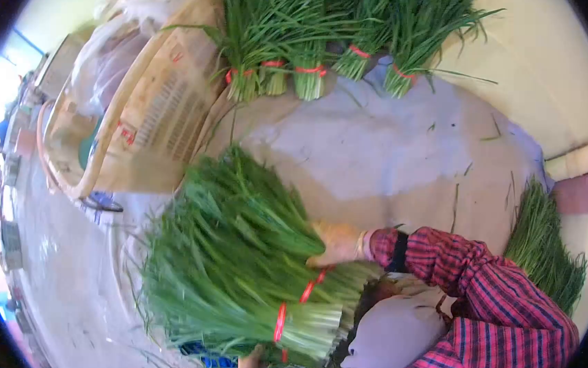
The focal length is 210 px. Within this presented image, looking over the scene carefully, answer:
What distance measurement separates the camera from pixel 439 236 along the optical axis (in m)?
0.28

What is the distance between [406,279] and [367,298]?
0.383ft

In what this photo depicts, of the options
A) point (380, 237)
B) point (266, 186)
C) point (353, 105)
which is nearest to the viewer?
point (380, 237)

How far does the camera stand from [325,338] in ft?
0.84

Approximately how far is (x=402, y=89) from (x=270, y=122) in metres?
0.40

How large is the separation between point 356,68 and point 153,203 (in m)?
0.64

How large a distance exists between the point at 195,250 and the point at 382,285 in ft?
1.51

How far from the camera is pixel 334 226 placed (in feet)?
1.33

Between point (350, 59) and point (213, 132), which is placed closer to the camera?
point (350, 59)

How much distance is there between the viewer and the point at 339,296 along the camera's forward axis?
1.138 ft

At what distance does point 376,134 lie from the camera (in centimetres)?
53.9

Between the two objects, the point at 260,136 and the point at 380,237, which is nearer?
the point at 380,237

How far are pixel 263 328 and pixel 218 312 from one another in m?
0.08

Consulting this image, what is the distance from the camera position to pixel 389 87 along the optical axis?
53.5 centimetres

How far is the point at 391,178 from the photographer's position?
0.52m

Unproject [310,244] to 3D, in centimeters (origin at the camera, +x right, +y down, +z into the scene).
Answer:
(3.3, 12.2, 41.5)

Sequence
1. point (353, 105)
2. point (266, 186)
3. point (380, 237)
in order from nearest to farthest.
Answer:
point (380, 237), point (266, 186), point (353, 105)

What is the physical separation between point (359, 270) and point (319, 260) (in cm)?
9.4

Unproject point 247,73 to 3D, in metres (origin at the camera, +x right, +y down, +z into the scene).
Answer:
(-0.121, -0.288, 0.491)

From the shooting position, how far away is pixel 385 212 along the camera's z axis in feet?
1.67

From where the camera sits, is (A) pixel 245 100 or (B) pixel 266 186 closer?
(B) pixel 266 186

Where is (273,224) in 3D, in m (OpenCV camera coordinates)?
(-0.041, 0.081, 0.418)

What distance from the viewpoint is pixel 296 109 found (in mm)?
568
